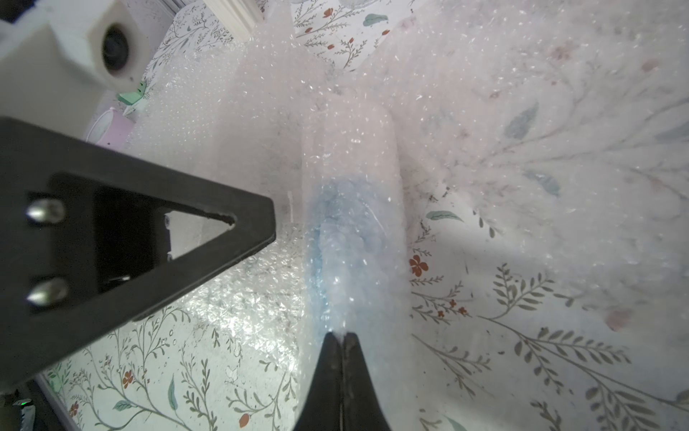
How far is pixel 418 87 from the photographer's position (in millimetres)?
224

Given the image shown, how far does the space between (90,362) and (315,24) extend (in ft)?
1.61

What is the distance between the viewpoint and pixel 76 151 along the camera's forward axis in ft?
0.22

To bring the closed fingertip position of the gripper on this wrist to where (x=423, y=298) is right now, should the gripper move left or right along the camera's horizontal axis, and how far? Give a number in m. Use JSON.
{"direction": "right", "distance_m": 0.056}

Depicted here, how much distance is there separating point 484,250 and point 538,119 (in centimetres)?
9.8

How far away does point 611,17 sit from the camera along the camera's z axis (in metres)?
0.17

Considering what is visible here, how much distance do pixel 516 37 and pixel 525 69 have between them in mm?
34

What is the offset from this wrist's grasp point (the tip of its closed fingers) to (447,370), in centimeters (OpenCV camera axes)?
(6.4, 4.0, 5.2)

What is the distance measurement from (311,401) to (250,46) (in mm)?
450

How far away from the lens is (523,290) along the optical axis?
0.473 feet

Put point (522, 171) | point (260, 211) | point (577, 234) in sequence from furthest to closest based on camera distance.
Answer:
point (522, 171) > point (577, 234) > point (260, 211)

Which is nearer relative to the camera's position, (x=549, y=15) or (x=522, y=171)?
(x=522, y=171)

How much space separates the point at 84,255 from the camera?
0.222 ft

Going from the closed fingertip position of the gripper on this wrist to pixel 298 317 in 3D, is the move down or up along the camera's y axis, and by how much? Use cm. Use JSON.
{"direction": "down", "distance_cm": 3.1}

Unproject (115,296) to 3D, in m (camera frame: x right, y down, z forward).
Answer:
(-0.064, 0.022, 0.068)

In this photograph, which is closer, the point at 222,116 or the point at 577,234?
the point at 577,234

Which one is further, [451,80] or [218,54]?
[218,54]

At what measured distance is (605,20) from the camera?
0.573ft

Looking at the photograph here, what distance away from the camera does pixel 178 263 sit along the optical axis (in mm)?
77

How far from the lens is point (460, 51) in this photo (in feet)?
0.71

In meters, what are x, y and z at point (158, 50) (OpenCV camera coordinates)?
(-0.435, -0.354, 0.569)

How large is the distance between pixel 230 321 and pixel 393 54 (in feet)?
0.97

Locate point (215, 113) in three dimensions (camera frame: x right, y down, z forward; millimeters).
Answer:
(-188, -136, 359)

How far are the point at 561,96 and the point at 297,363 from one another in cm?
26.7

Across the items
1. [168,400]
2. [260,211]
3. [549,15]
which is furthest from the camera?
[168,400]

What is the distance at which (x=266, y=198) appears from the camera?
0.322 ft

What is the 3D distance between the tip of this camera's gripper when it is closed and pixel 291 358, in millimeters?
118
